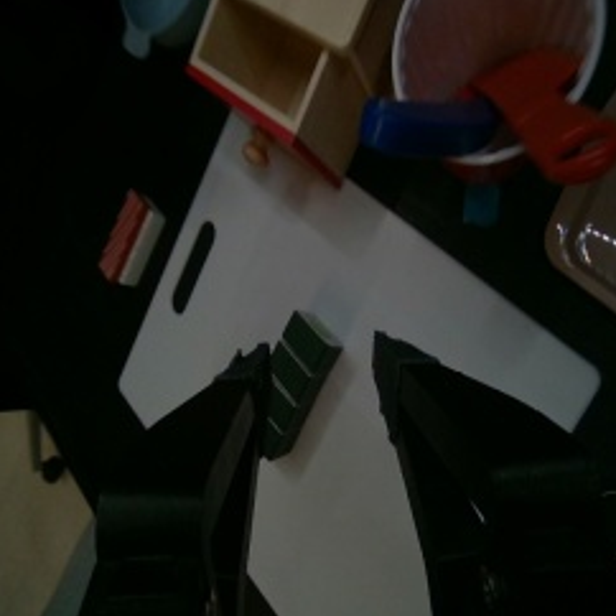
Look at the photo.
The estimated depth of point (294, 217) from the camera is 0.361 metres.
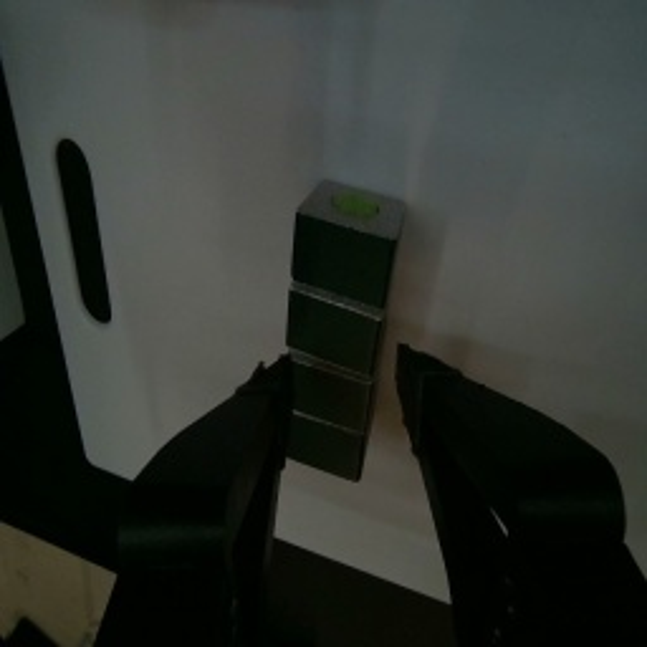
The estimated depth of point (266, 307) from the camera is 0.205 metres.
